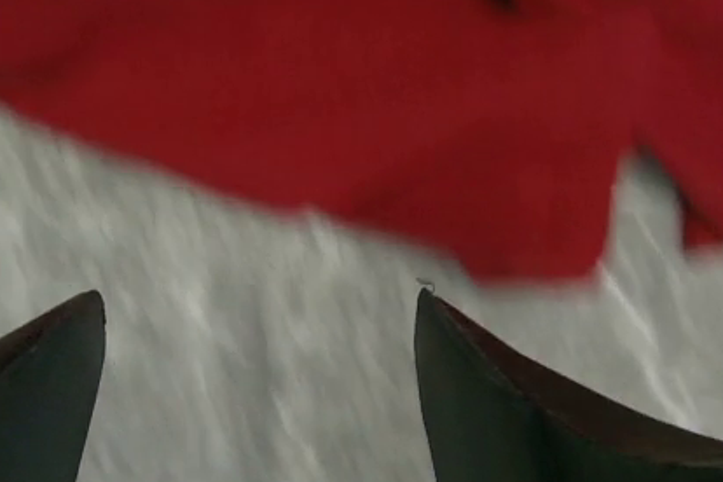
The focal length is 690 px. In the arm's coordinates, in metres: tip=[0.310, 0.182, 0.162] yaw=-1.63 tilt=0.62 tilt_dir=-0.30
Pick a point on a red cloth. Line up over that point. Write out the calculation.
Red cloth: pixel (413, 23)
Where the gripper would land: (214, 181)
Offset right in the picture ≈ 0.084 m
Offset up in the picture ≈ 0.062 m
Picture right, in the arm's axes = (cos(yaw), sin(yaw)) = (cos(-1.63), sin(-1.63)) = (-0.059, -0.998)
Picture up, in the arm's axes = (-sin(yaw), cos(yaw)) = (0.998, -0.059)
Move = offset right × picture right + offset up × picture up = 0.084 × (-0.059, -0.998) + 0.062 × (0.998, -0.059) = (0.057, -0.087) m
New position = tip + move = (0.310, 0.182) + (0.057, -0.087) = (0.367, 0.095) m
Distance to move = √(0.057² + (-0.087)²) = 0.104 m
Lined up already (within 0.02 m)? 0.104 ≥ 0.02, so no
